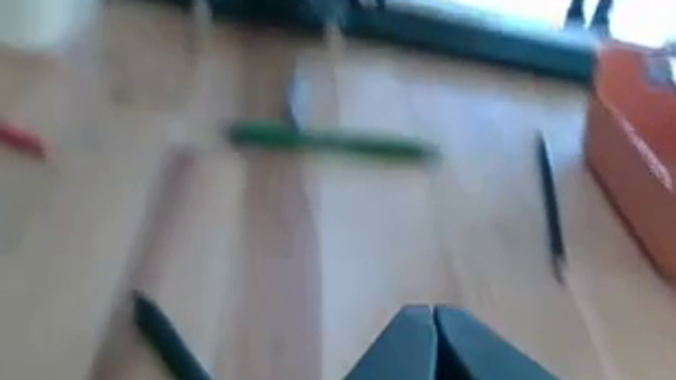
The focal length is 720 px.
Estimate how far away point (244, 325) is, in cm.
30.0
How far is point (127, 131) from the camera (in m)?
0.405
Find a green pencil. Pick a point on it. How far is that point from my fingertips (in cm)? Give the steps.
Where the fingertips would meet: at (441, 333), depth: about 10.9 cm
Green pencil: at (257, 133), depth: about 42.8 cm
Forward = object depth - fingertip depth = 42.8 - 10.9 = 31.9 cm
Right of the fingertips: about -7.9 cm
Down from the fingertips: about -6.5 cm
Total distance = sqrt(forward^2 + right^2 + down^2) = sqrt(31.9^2 + (-7.9)^2 + (-6.5)^2) = 33.5 cm
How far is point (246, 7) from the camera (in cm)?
58.3
